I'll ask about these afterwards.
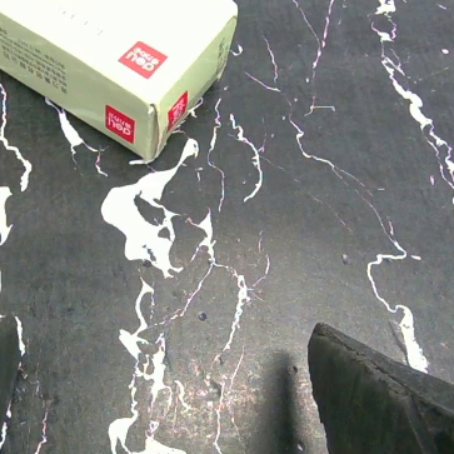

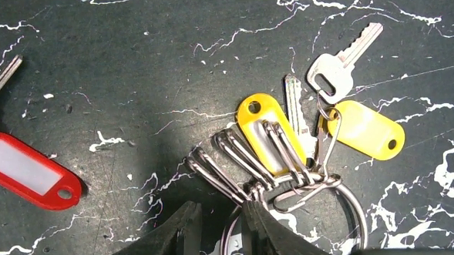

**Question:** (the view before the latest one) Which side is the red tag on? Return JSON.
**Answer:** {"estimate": "left"}

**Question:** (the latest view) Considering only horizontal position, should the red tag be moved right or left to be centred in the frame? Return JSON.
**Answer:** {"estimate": "right"}

